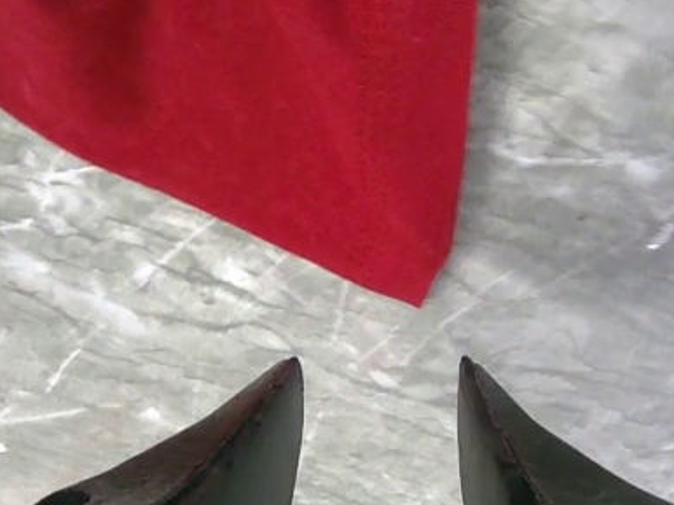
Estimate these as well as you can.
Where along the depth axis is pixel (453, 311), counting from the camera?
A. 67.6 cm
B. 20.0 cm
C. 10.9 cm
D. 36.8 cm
B
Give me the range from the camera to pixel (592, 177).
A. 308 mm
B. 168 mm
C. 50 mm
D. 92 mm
B
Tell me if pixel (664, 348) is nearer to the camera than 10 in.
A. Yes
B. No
A
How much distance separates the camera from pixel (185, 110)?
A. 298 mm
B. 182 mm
B
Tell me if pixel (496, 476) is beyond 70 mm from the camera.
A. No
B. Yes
B
